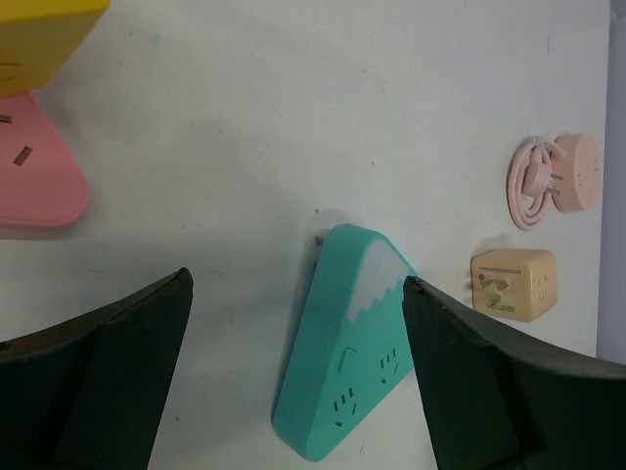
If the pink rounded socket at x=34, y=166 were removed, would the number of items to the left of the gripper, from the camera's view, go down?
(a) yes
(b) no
(a)
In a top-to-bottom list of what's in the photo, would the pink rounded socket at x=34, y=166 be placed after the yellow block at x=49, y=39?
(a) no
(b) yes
(b)
